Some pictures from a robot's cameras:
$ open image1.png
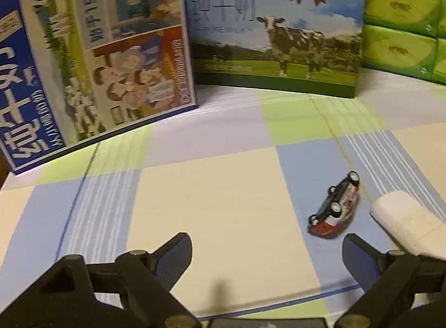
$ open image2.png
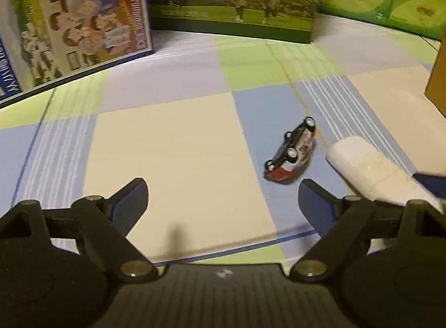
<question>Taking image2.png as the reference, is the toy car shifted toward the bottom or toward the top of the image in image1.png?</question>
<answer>toward the bottom</answer>
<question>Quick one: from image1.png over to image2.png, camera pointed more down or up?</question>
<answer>down</answer>
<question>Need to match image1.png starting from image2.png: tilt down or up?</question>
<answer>up</answer>
